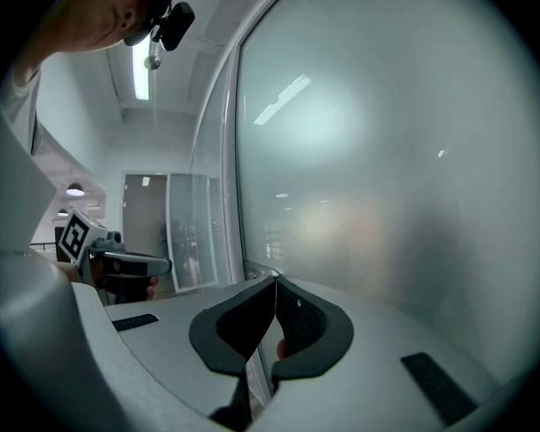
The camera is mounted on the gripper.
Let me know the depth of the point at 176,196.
Around 2.15 m.
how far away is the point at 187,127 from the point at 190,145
Around 0.45 m.
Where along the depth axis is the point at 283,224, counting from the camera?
Around 0.27 m.
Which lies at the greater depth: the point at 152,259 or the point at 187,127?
The point at 187,127.
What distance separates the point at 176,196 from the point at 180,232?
Around 0.67 m.
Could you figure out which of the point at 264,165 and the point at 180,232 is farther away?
The point at 180,232.
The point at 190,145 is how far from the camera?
Around 2.28 m.
